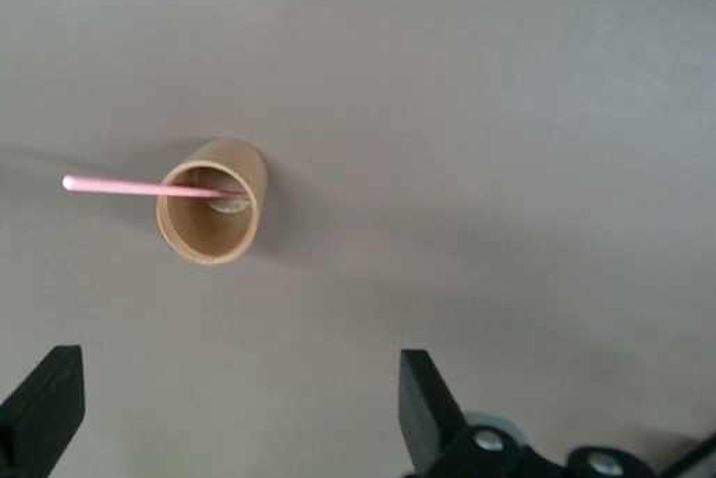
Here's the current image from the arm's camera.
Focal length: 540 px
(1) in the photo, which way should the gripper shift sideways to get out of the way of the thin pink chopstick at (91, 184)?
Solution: right
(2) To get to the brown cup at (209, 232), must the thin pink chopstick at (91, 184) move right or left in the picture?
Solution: right
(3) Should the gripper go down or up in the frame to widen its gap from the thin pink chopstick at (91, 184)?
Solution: down
